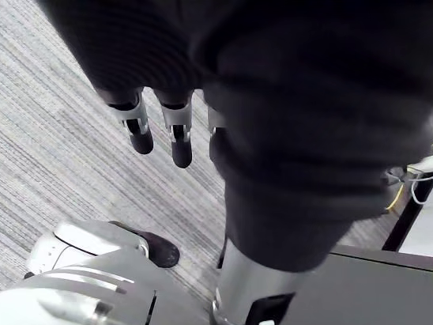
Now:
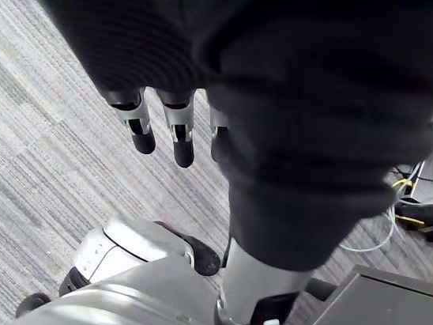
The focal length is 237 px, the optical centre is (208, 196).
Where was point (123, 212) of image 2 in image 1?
[74, 215]
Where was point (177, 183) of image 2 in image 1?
[128, 181]
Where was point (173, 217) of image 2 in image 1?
[128, 215]
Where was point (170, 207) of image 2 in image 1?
[123, 206]
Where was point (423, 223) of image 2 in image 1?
hidden
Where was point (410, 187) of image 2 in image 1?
hidden
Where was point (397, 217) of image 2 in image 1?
hidden
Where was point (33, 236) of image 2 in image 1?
out of view
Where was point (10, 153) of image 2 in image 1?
out of view
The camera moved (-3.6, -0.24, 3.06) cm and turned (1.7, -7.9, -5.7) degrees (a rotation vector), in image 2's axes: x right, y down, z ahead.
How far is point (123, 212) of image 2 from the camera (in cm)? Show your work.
Match in image 1: (74, 215)
Lens distortion: small
Without the rotation = (74, 215) rotated by (-1.7, 7.9, 5.7) degrees = (113, 210)
Disparity in x = 113 - 123 = -10 px
Pixels from centre = 113 - 208 = -95 px
Depth = (focal length * move right - pixels from centre * move ahead) / disparity = (237 * (-3.6) - (-95) * 3.06) / (-10) = (-853.2 - (-290.7)) / (-10) = -562.5 / (-10) = 56.2 cm
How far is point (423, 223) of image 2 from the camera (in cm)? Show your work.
Match in image 1: hidden, so can't triangulate
Estimated depth: about 65.8 cm
